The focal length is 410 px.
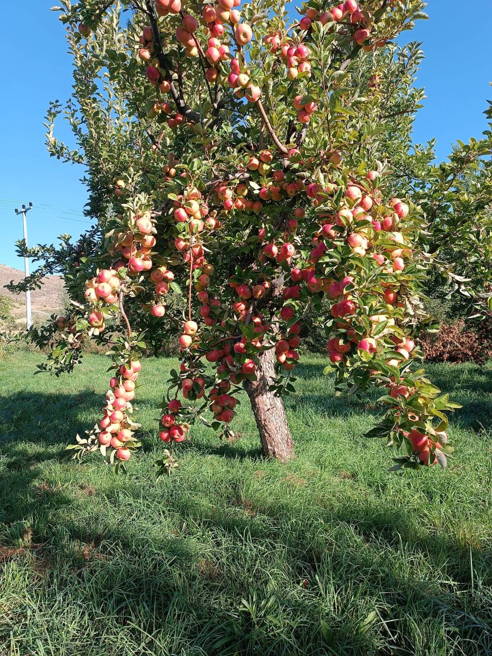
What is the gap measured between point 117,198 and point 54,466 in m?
2.75

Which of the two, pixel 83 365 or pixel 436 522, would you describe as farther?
pixel 83 365

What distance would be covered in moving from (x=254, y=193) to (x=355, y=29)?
77cm

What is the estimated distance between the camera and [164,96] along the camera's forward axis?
9.53 ft

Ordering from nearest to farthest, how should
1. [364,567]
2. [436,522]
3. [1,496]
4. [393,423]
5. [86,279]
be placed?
[393,423] < [86,279] < [364,567] < [436,522] < [1,496]

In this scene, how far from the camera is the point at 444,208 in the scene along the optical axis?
2541mm

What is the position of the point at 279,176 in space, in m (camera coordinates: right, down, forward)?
(0.14, -0.62, 1.66)

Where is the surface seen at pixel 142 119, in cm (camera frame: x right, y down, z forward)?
(-78, -157, 305)

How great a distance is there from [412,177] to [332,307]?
111 inches

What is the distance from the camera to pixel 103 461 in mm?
4297

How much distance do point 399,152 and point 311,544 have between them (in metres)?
3.33

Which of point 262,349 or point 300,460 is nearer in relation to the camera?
point 262,349

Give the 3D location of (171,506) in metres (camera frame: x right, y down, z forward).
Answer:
(-0.56, 1.35, 3.09)

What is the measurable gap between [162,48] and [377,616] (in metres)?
2.89

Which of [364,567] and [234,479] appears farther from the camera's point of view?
[234,479]

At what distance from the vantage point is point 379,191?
1.39 m

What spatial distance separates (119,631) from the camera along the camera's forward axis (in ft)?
6.43

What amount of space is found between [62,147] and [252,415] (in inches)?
165

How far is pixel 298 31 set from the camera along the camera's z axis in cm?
228

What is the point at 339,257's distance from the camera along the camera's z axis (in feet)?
3.87

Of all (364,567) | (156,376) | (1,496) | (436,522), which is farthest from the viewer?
(156,376)

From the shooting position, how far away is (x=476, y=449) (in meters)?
4.03

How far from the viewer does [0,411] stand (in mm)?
6465
